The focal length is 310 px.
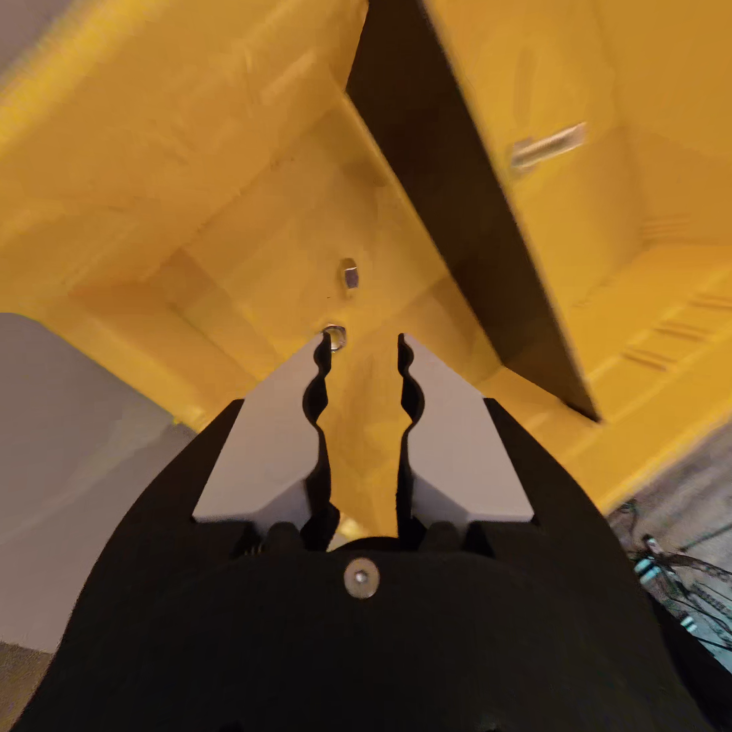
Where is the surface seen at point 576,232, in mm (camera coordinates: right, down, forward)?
(135, -86, 197)

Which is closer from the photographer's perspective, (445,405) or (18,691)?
(445,405)

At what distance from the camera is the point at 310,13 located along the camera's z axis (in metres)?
0.080

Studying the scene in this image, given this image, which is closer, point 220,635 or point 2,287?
point 220,635

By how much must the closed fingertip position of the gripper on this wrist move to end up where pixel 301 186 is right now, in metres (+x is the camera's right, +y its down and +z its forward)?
(-0.033, -0.075, 0.000)

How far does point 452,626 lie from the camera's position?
0.145 feet

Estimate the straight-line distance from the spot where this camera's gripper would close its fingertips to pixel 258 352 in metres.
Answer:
0.068

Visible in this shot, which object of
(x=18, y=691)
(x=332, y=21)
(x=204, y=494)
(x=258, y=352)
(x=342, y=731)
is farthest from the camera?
(x=18, y=691)

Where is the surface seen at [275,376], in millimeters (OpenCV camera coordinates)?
(-30, 3, 103)

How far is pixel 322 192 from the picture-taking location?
6.13 inches

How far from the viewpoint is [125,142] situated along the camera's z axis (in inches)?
2.82

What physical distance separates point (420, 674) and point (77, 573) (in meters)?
0.269

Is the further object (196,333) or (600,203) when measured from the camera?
(600,203)

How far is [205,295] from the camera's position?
0.522 ft

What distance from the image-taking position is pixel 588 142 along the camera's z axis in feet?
0.586

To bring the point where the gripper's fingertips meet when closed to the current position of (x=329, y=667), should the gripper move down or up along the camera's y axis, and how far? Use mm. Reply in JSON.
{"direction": "down", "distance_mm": 55}

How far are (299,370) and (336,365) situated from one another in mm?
87

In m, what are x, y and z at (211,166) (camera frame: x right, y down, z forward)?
(-0.055, -0.071, 0.110)

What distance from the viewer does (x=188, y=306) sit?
159 millimetres

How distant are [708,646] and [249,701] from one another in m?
3.579

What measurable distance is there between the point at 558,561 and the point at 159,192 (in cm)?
14.3

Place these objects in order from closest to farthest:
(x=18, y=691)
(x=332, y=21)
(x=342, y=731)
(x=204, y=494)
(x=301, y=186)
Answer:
(x=342, y=731) → (x=204, y=494) → (x=332, y=21) → (x=301, y=186) → (x=18, y=691)

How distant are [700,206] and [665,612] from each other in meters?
1.386

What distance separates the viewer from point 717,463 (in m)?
1.696

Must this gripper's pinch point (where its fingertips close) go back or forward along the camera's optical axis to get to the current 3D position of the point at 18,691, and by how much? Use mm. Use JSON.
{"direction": "forward", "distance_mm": 503}

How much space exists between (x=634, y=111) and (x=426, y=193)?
140 mm

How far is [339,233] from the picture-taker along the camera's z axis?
165mm
